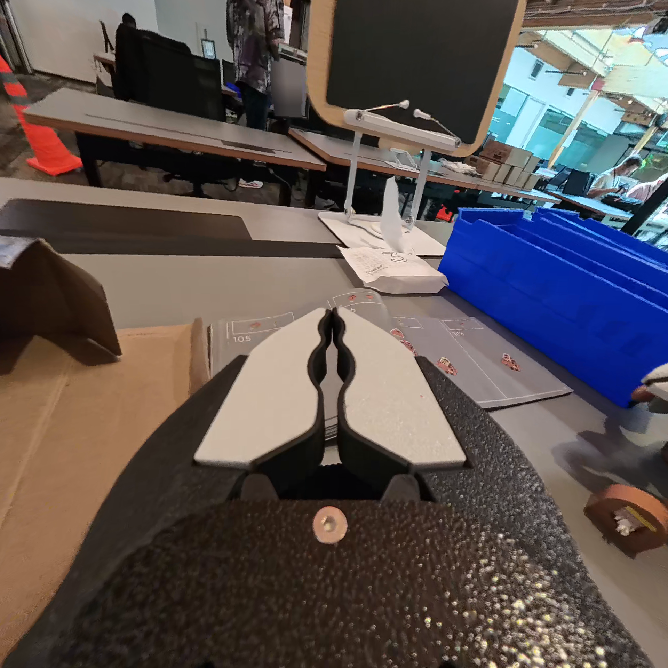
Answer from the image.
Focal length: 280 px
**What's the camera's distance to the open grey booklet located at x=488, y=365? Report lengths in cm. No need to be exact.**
30

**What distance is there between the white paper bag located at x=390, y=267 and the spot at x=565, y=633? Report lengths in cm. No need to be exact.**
35

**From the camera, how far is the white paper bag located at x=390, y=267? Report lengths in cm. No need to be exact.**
36

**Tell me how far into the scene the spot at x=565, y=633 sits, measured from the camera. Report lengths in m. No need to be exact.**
0.04

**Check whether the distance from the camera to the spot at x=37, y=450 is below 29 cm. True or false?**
true

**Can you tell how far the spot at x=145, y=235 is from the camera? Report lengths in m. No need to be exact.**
0.33

